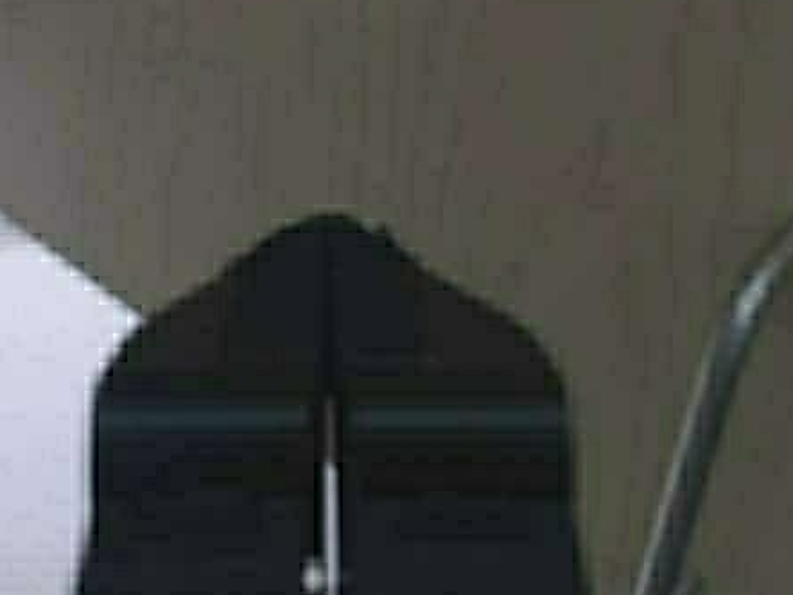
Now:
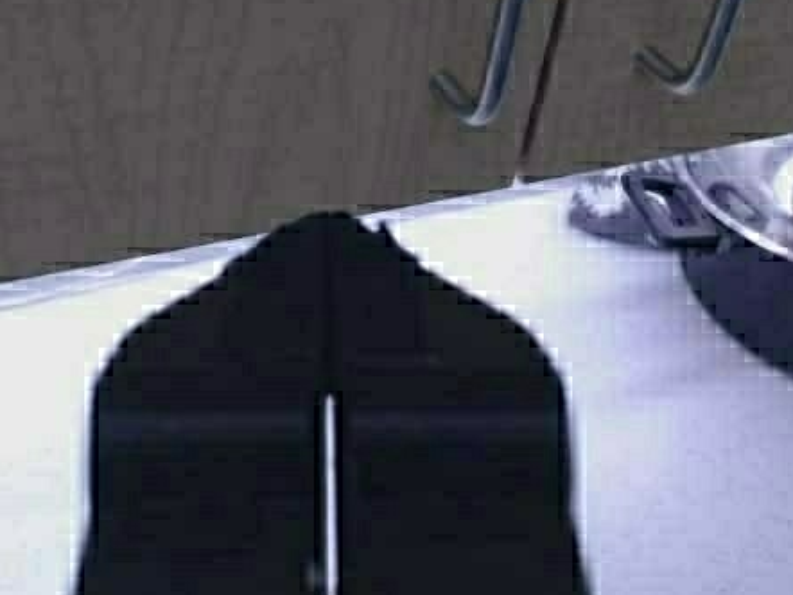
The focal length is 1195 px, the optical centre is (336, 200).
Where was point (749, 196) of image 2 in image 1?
out of view
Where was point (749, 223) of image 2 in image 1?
out of view
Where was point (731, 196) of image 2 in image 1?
out of view
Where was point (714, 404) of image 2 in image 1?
out of view
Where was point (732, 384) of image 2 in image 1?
out of view
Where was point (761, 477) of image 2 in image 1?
out of view
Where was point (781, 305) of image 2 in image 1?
out of view
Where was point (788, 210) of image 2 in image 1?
out of view
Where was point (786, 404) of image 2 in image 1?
out of view
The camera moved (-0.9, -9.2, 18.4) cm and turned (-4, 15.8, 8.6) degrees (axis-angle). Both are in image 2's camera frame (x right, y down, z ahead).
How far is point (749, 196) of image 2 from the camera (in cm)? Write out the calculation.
Match in image 1: out of view, so can't triangulate
Depth ≈ 77.5 cm
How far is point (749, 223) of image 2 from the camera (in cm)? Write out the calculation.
Match in image 1: out of view, so can't triangulate
Depth ≈ 76.8 cm
